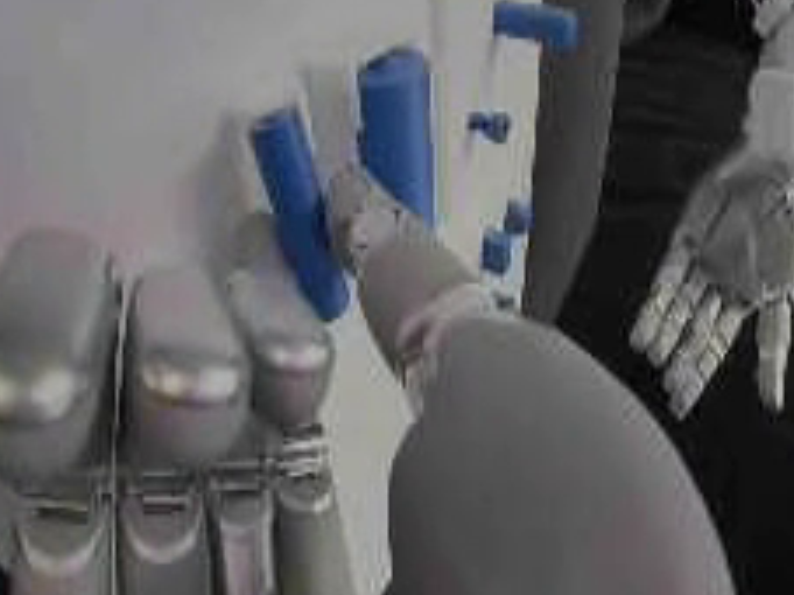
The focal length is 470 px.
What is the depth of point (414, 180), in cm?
16.5
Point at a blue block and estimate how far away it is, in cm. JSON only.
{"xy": [393, 89], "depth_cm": 14.4}
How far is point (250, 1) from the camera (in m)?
0.129
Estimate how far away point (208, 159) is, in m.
0.136
